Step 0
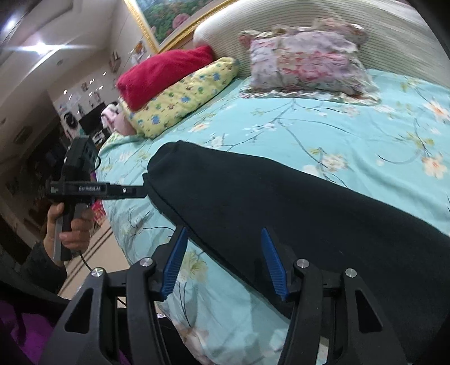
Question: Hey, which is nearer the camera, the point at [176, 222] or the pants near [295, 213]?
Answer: The pants near [295, 213] are closest.

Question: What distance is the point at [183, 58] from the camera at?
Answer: Close to 57.6 cm.

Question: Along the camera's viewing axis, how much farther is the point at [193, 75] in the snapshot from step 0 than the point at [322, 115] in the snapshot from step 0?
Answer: The point at [193, 75] in the snapshot from step 0 is farther by 28.2 cm.

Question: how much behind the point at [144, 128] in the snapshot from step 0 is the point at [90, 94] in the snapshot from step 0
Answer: The gap is 130.4 cm.

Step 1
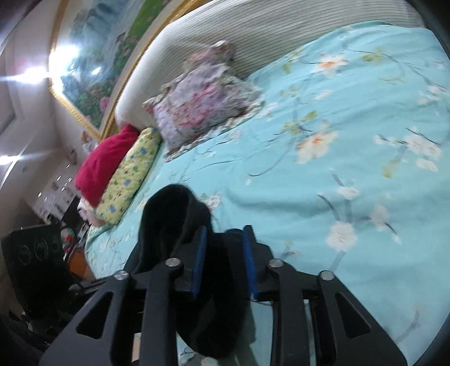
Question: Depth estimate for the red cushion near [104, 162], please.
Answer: I'd say 66.8 cm.

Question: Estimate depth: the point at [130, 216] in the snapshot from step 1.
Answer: It's roughly 57.5 cm from the lens.

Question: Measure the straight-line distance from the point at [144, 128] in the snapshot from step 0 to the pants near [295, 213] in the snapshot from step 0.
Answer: ~57.3 cm

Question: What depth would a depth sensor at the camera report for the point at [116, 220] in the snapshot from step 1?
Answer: Somewhere near 64.1 cm.

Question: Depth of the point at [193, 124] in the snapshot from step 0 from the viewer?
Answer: Around 52.8 cm.

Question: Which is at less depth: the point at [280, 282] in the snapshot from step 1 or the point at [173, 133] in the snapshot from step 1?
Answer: Pretty sure it's the point at [280, 282] in the snapshot from step 1.

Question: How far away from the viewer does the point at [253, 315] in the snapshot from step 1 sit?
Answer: Its depth is about 11.6 cm.

